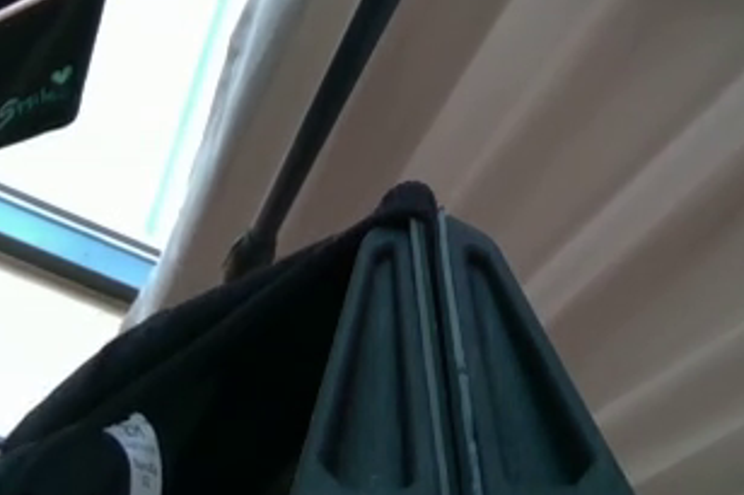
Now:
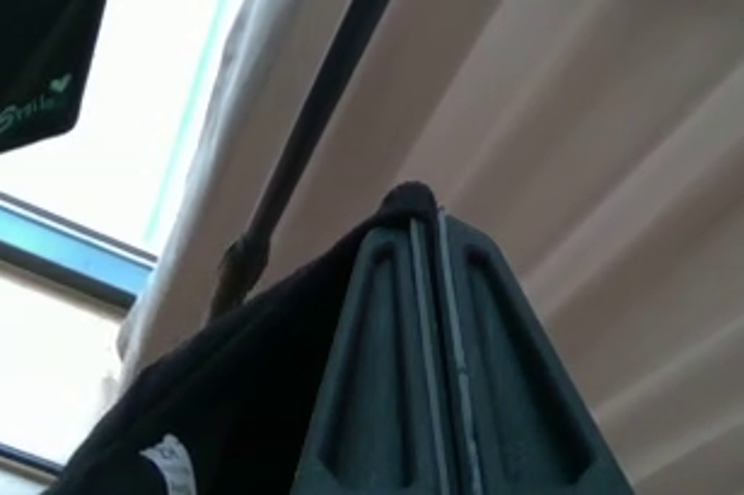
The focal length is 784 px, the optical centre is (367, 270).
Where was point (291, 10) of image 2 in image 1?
[298, 4]
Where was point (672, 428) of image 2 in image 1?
[676, 428]
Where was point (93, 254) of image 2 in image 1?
[94, 247]
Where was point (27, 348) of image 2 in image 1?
[28, 342]
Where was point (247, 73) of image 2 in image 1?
[253, 67]
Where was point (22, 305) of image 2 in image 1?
[24, 298]
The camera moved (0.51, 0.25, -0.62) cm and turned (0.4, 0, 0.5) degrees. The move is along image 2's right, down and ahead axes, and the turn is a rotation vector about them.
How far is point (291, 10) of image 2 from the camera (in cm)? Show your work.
Same point in image 1: (298, 4)
Lens distortion: small
With the camera's turn undone = (298, 4) rotated by (-0.4, 0, -0.5) degrees = (296, 11)
Parallax in x = 296 - 291 = 5 px, too small to triangulate
Depth ≈ 63.1 cm
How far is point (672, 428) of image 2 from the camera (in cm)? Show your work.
Same point in image 1: (676, 428)
Lens distortion: small
With the camera's turn undone = (676, 428) rotated by (-0.4, 0, -0.5) degrees = (678, 431)
Parallax in x = 678 - 672 = 6 px, too small to triangulate
Depth ≈ 100.3 cm
